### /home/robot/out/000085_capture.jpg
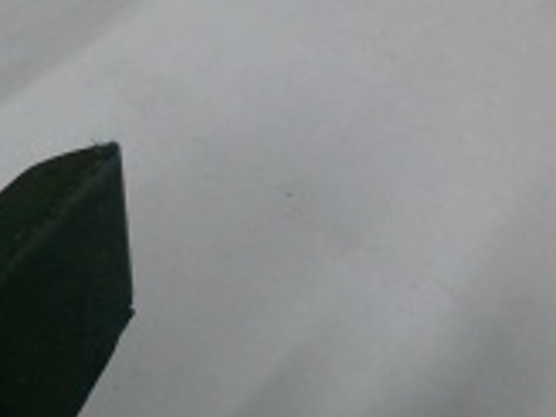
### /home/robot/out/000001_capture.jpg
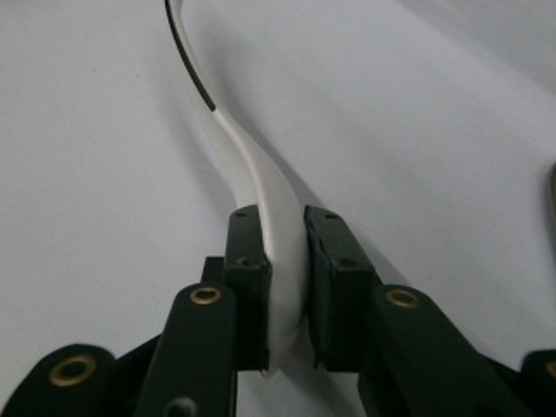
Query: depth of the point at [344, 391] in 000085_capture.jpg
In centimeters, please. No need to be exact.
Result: The camera is separated from the point at [344, 391] in 000085_capture.jpg by 14 cm.
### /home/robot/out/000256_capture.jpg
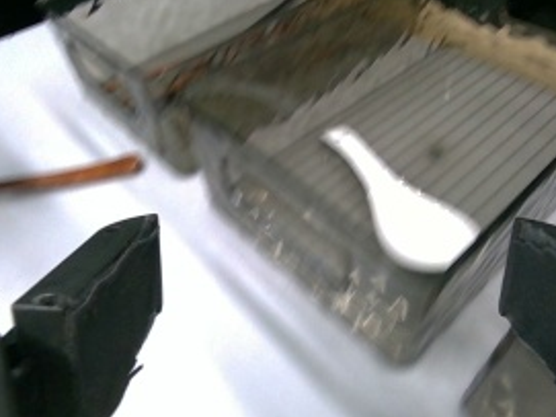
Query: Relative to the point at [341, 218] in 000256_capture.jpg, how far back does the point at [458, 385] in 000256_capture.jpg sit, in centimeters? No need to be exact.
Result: Taking the point at [341, 218] in 000256_capture.jpg as the reference, the point at [458, 385] in 000256_capture.jpg is farther away by 3 cm.
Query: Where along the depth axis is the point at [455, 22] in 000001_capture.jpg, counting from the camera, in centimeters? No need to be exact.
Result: The point at [455, 22] in 000001_capture.jpg appears at a camera distance of 15 cm.
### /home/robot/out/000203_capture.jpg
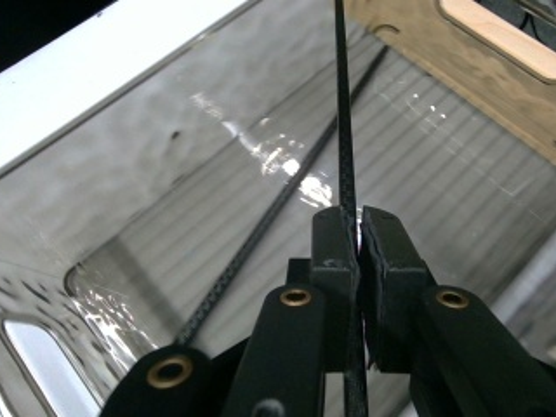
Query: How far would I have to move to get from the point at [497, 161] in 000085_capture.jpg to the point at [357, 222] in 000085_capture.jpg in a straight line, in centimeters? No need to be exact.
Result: The direct distance between the point at [497, 161] in 000085_capture.jpg and the point at [357, 222] in 000085_capture.jpg works out to 4 cm.
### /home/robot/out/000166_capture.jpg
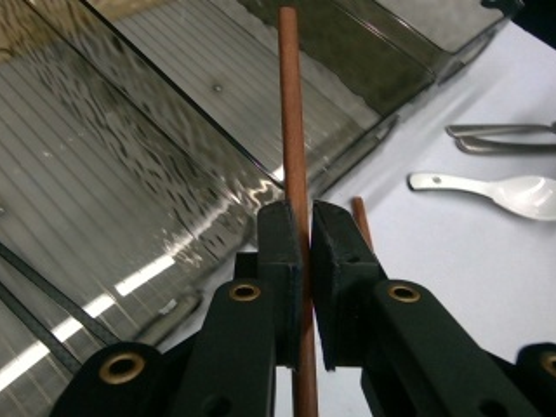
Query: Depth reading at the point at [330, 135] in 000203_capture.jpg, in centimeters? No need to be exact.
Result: The distance from the camera to the point at [330, 135] in 000203_capture.jpg is 22 cm.
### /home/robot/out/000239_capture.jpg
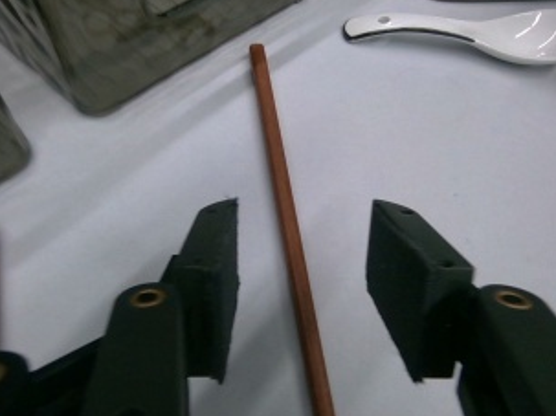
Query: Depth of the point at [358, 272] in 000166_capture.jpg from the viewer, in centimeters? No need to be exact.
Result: The point at [358, 272] in 000166_capture.jpg is at a depth of 8 cm.
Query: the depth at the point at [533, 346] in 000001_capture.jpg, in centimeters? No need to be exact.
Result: The range from the camera to the point at [533, 346] in 000001_capture.jpg is 10 cm.
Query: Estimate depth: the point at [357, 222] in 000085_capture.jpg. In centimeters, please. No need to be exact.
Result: The estimated depth of the point at [357, 222] in 000085_capture.jpg from the camera is 16 cm.
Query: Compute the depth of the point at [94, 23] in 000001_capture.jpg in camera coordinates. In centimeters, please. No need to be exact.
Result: The point at [94, 23] in 000001_capture.jpg has a depth from the camera of 17 cm.
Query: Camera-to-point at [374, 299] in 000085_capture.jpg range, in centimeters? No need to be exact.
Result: In camera coordinates, the point at [374, 299] in 000085_capture.jpg has a depth of 15 cm.
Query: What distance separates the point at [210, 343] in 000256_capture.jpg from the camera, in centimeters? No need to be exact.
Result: From where the picture was taken, the point at [210, 343] in 000256_capture.jpg is about 21 cm away.
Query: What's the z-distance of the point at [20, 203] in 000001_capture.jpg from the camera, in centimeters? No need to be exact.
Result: The camera is separated from the point at [20, 203] in 000001_capture.jpg by 13 cm.
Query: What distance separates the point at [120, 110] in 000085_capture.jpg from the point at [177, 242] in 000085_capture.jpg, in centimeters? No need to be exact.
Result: A straight line from the point at [120, 110] in 000085_capture.jpg to the point at [177, 242] in 000085_capture.jpg would be 4 cm long.
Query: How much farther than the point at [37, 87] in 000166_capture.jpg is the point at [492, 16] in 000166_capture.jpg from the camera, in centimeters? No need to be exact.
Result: The front-to-back separation from the point at [37, 87] in 000166_capture.jpg back to the point at [492, 16] in 000166_capture.jpg is 10 cm.
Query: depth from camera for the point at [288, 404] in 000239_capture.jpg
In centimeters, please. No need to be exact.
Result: The point at [288, 404] in 000239_capture.jpg appears at a camera distance of 12 cm.
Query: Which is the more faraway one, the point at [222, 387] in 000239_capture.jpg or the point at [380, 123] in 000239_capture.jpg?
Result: Of the point at [222, 387] in 000239_capture.jpg and the point at [380, 123] in 000239_capture.jpg, the camera is farther from the point at [380, 123] in 000239_capture.jpg.
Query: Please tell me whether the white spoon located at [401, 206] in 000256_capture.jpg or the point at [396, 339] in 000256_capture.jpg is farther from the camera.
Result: Of the two, the white spoon located at [401, 206] in 000256_capture.jpg and the point at [396, 339] in 000256_capture.jpg, the farther is the white spoon located at [401, 206] in 000256_capture.jpg.
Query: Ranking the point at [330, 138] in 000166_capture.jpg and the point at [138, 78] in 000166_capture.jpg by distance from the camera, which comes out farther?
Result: Measured from the camera, the farther of the point at [330, 138] in 000166_capture.jpg and the point at [138, 78] in 000166_capture.jpg is the point at [330, 138] in 000166_capture.jpg.
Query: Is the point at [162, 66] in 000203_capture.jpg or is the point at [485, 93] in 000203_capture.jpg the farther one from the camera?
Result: Of the point at [162, 66] in 000203_capture.jpg and the point at [485, 93] in 000203_capture.jpg, the one farther from the camera is the point at [485, 93] in 000203_capture.jpg.
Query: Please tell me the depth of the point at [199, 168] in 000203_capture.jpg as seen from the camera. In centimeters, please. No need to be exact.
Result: By my estimate, the point at [199, 168] in 000203_capture.jpg is 23 cm from the camera.
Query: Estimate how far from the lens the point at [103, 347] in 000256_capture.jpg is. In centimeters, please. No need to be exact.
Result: From where the picture was taken, the point at [103, 347] in 000256_capture.jpg is about 7 cm away.
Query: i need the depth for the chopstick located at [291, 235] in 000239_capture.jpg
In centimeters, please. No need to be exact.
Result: Looking through the camera, the chopstick located at [291, 235] in 000239_capture.jpg is about 15 cm away.
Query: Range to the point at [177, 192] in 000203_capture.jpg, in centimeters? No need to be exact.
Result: The camera is separated from the point at [177, 192] in 000203_capture.jpg by 22 cm.
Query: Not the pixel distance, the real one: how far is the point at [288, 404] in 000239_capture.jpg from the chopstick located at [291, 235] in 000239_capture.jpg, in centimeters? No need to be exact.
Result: The vector from the point at [288, 404] in 000239_capture.jpg to the chopstick located at [291, 235] in 000239_capture.jpg has a length of 6 cm.
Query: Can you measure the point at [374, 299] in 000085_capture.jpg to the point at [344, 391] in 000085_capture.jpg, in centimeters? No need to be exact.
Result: Straight-line distance, the point at [374, 299] in 000085_capture.jpg to the point at [344, 391] in 000085_capture.jpg: 2 cm.
